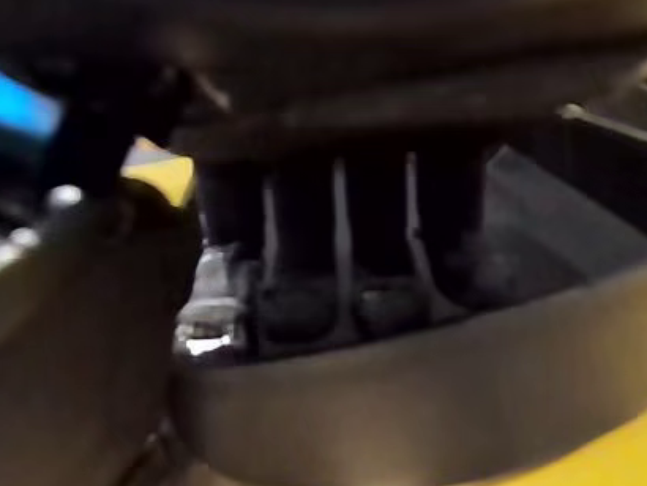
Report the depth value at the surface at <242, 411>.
7 cm
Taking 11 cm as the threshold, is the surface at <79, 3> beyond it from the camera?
no
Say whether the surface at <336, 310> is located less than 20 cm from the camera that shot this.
yes
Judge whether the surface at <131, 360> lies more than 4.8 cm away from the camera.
yes
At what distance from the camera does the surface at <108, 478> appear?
7 cm
